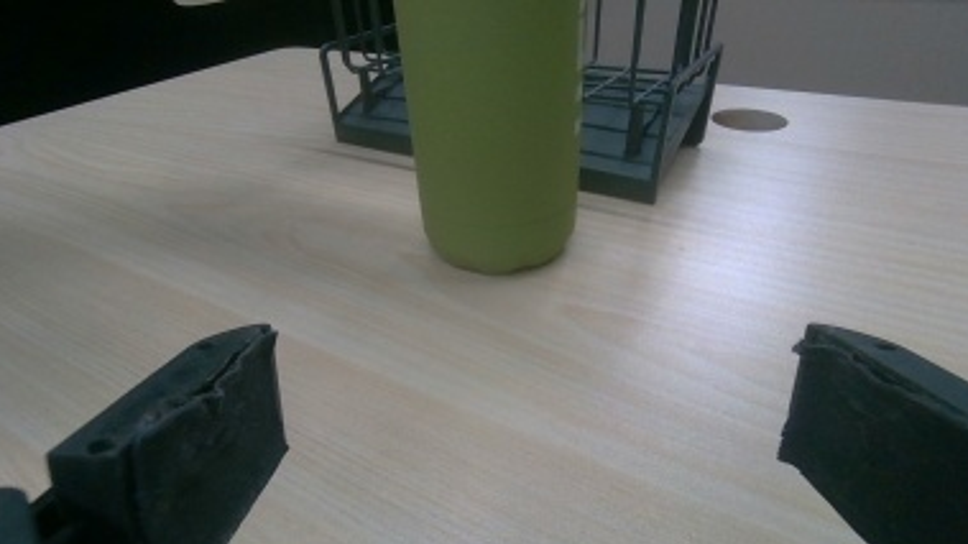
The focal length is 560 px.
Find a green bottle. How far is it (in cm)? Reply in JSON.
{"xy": [489, 49], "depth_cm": 19.2}
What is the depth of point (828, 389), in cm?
8.1
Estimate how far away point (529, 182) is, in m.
0.22
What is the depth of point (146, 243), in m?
0.28
